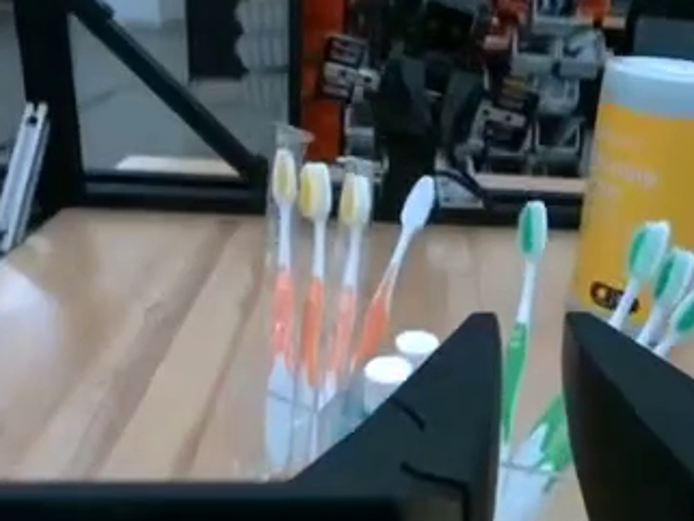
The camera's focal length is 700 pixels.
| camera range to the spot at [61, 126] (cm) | 73 |
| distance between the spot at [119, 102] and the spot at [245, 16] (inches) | 58 |
